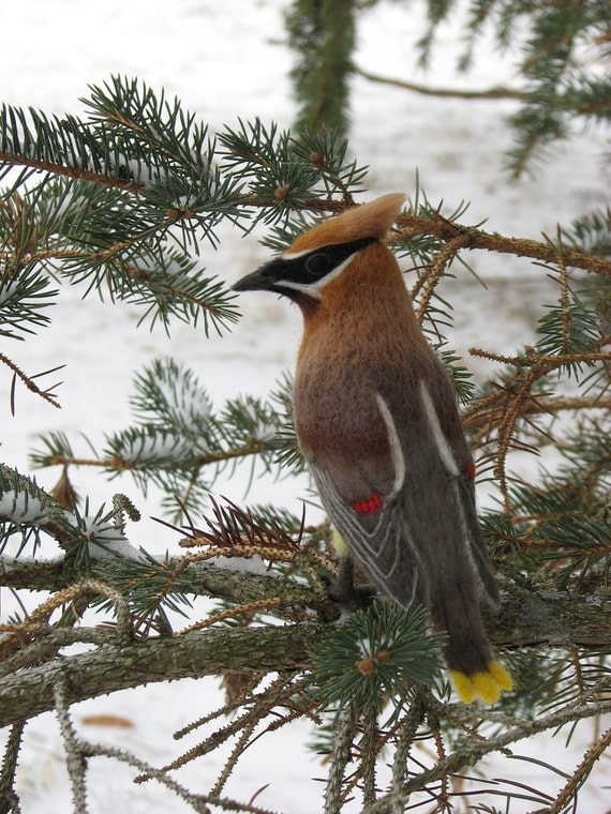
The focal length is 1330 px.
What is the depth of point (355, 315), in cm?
42.4
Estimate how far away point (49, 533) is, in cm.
43.6
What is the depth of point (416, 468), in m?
0.412
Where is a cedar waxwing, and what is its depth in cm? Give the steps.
Pixel: (388, 434)
Opposite edges: (319, 224), (474, 695)
Span in the image = √((474 − 319)² + (695 − 224)²) = 496 px
Real span ≈ 15.5 cm
Distance from the camera = focal length × real span ÷ span in the image = 1330 × 15.5 ÷ 496 = 41.6 cm
